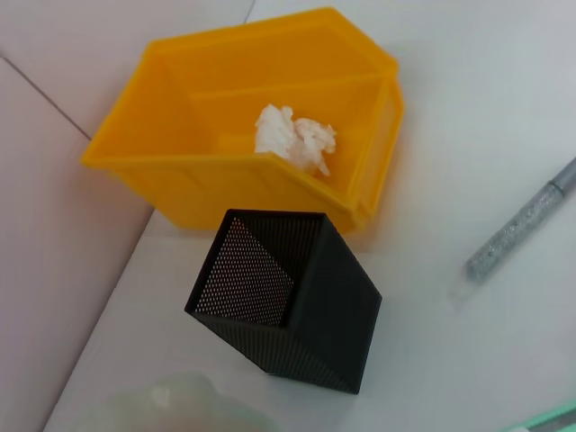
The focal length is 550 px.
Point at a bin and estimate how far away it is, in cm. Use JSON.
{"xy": [180, 180], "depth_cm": 41.9}
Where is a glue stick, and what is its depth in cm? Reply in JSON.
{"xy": [527, 226], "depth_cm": 36.3}
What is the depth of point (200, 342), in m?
0.440
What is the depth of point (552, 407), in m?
0.307
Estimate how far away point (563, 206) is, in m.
0.370
